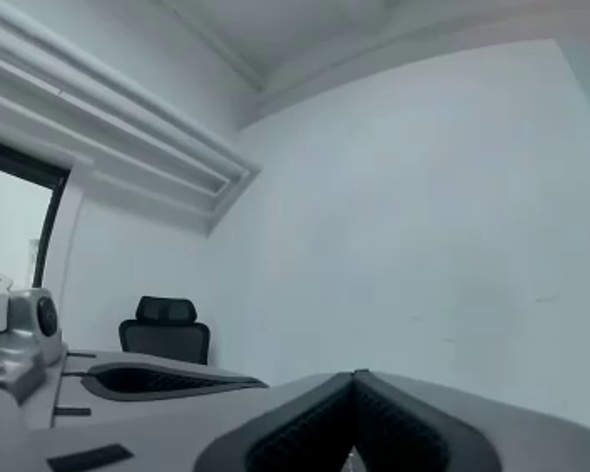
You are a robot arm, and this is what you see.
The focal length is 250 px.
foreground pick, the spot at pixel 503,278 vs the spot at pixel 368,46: The spot at pixel 503,278
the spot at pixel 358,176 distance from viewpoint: 125.3 cm
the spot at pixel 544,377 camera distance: 53.6 cm
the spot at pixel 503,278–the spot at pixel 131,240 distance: 200.1 cm
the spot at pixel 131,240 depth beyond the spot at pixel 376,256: 45.9 cm
